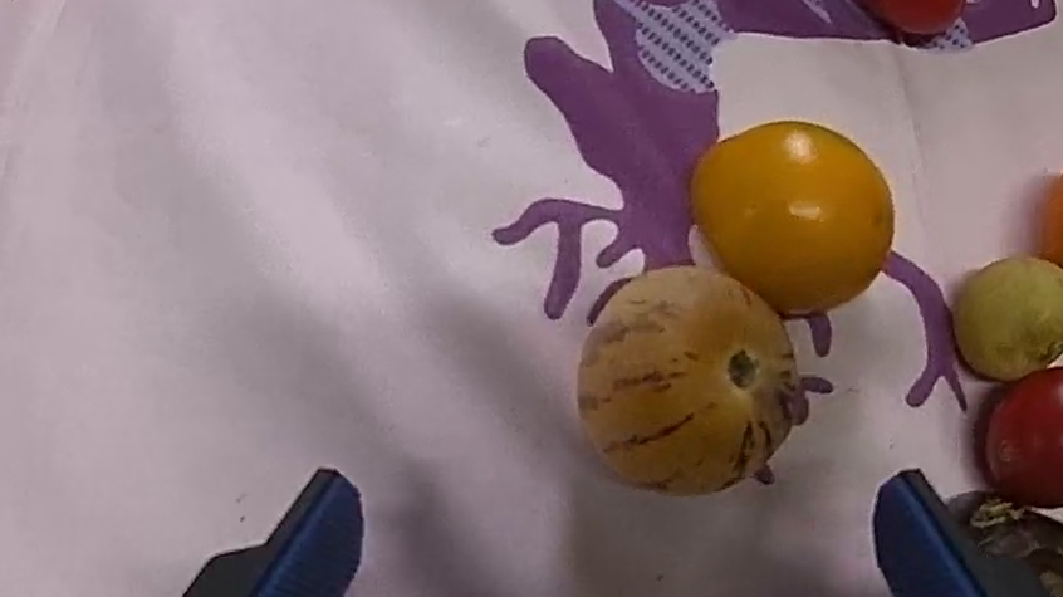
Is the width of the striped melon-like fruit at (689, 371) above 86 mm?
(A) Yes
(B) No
B
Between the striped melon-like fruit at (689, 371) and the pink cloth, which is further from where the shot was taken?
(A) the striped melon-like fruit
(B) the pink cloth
B
